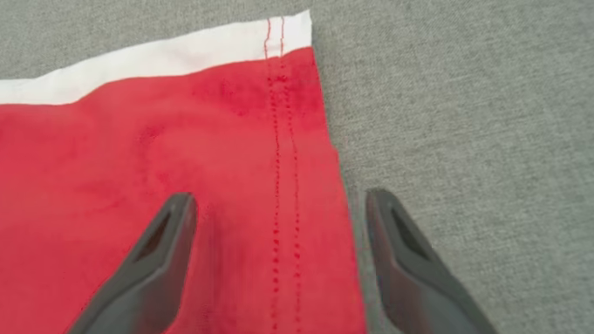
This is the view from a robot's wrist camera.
range to the surface at (324, 40): 16.5 cm
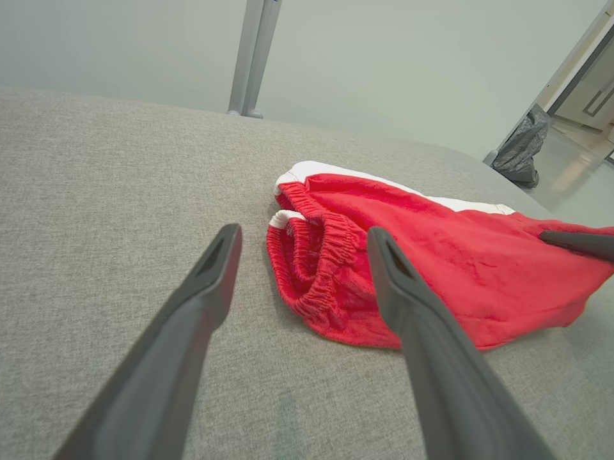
range to the grey post at (252, 57): 61.0 cm
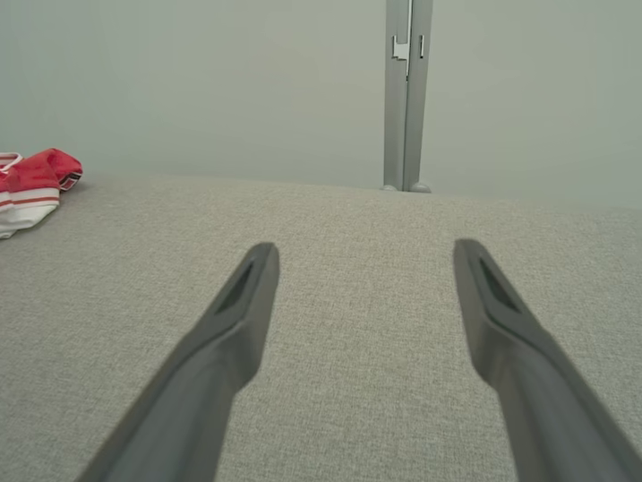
range to the grey cushion at (405, 329): 28.7 cm
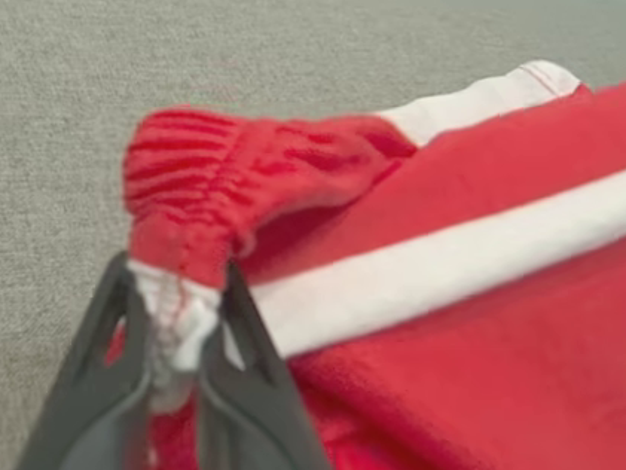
range to the surface at (333, 17): 31.9 cm
